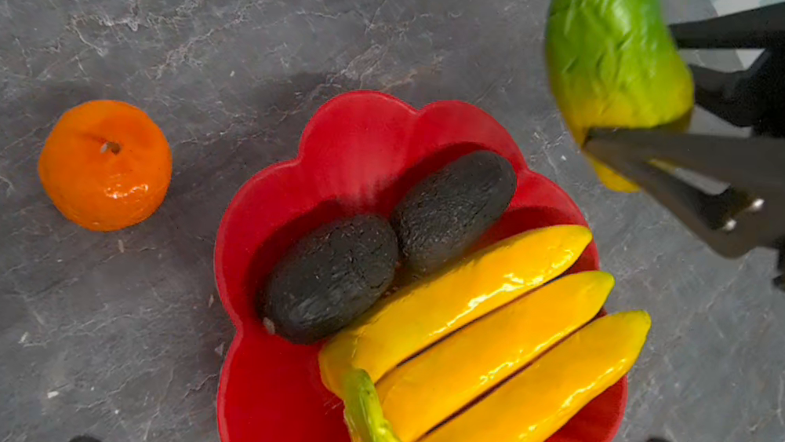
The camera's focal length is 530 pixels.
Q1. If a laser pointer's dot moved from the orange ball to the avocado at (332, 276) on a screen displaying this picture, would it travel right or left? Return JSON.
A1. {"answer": "right"}

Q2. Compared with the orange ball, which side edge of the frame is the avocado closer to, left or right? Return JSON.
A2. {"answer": "right"}

